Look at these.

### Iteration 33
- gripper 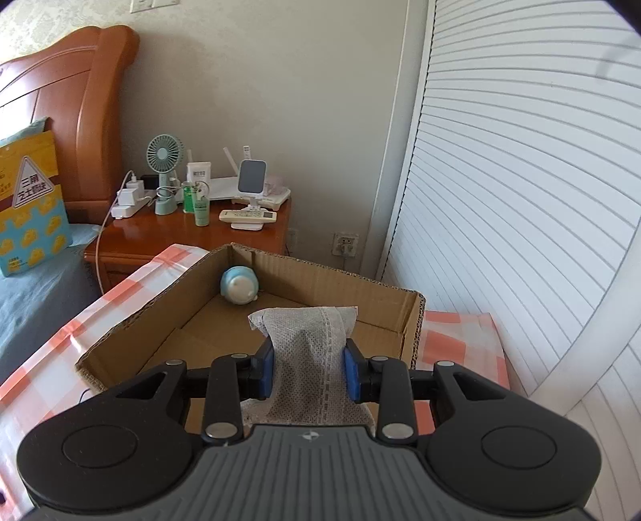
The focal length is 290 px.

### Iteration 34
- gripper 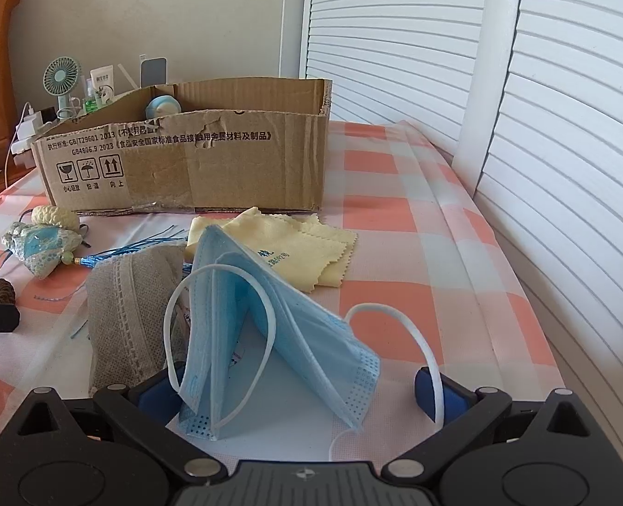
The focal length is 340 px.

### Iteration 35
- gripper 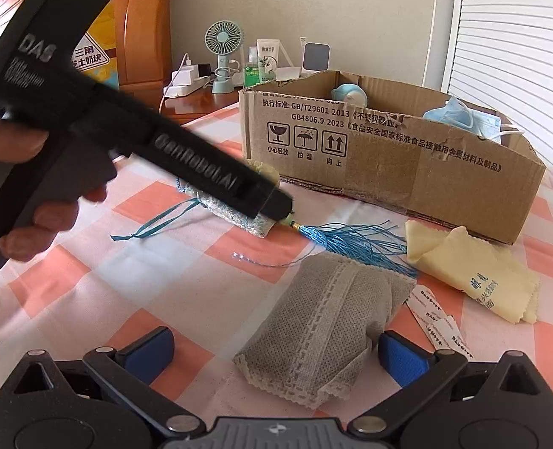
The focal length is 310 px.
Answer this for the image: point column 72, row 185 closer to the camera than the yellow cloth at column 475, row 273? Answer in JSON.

{"value": true}

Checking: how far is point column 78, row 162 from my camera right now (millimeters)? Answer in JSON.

{"value_mm": 124}

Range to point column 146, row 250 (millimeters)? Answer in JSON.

{"value_mm": 207}

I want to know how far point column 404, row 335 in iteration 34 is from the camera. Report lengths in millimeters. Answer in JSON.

{"value_mm": 170}

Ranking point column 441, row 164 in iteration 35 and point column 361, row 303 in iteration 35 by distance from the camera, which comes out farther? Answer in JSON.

{"value": "point column 441, row 164 in iteration 35"}

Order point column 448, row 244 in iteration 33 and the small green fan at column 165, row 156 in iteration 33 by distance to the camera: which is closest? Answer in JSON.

{"value": "point column 448, row 244 in iteration 33"}

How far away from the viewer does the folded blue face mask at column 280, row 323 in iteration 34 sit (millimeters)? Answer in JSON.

{"value_mm": 126}

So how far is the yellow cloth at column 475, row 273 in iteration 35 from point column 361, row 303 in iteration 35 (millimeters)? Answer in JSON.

{"value_mm": 98}

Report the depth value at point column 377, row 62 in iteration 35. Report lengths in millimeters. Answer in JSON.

{"value_mm": 900}

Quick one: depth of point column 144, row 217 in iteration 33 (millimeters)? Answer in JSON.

{"value_mm": 699}

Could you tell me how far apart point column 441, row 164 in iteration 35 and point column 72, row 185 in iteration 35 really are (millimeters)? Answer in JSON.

{"value_mm": 233}

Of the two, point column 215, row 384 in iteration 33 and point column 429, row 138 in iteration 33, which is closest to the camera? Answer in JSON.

{"value": "point column 215, row 384 in iteration 33"}

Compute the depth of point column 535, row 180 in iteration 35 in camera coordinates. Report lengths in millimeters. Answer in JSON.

{"value_mm": 171}

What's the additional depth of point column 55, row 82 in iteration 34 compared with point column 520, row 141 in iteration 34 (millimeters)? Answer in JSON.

{"value_mm": 300}

